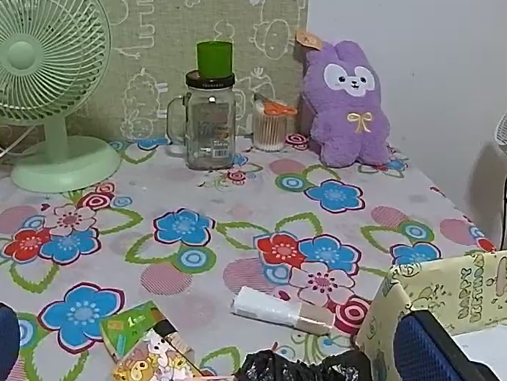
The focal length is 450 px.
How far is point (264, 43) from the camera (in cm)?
76.6
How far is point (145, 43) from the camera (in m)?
0.75
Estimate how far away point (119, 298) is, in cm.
43.9
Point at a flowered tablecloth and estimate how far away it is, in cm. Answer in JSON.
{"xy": [125, 237], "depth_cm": 53.6}
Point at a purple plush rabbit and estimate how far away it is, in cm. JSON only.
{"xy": [346, 104], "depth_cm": 69.7}
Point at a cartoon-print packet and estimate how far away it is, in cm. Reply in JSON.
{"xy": [151, 365], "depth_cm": 31.0}
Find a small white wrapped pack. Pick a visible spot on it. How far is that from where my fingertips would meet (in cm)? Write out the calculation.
Where the fingertips would meet: pixel (202, 295), depth ≈ 13.1 cm
Small white wrapped pack: pixel (276, 311), depth ≈ 40.2 cm
Ahead = object depth - fingertip depth = 40.2 - 13.1 = 27.1 cm
Right of the fingertips ≈ 6.8 cm
Down from the fingertips ≈ 8.9 cm
Total distance = √(ahead² + right² + down²) = √(27.1² + 6.8² + 8.9²) = 29.3 cm
